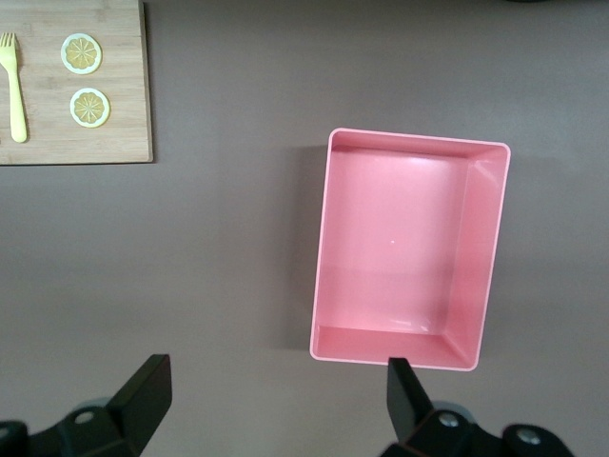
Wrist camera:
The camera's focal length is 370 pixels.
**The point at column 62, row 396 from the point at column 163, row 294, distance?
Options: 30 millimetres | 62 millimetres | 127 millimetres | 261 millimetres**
261 millimetres

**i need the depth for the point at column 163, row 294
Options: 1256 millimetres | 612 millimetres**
612 millimetres

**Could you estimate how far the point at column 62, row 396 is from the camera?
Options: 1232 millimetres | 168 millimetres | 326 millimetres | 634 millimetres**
634 millimetres

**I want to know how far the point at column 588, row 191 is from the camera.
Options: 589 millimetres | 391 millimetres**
589 millimetres

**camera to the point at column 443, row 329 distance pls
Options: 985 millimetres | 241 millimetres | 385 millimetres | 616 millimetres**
616 millimetres

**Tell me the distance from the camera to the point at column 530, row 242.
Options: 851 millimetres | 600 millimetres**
600 millimetres

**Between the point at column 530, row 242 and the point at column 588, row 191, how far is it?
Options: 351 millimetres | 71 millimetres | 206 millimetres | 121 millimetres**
121 millimetres

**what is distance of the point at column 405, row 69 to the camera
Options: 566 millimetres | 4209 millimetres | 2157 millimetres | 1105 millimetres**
566 millimetres

